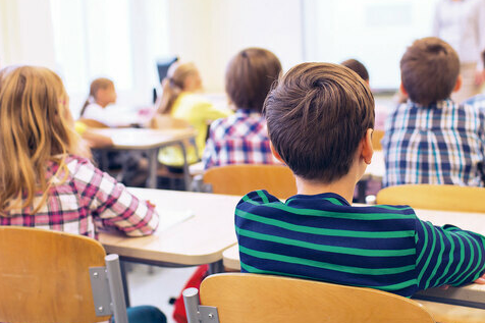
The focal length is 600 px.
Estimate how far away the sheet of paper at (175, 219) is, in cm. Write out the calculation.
Edge pixels: (158, 214), (194, 214)
True size ≈ 10.4 cm
Apparent size = 194 - 158 = 36 px
Distance = focal length · true size / apparent size = 600 · 10.4 / 36 = 173.3 cm
